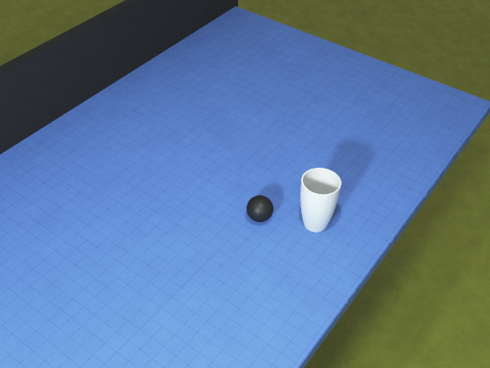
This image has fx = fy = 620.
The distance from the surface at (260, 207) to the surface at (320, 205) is 12.0 cm.
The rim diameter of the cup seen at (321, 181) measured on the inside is 6.7 cm.
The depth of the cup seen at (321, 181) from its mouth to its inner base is 11.2 cm.
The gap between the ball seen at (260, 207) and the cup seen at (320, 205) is 5.4 cm.
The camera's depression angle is 44°.
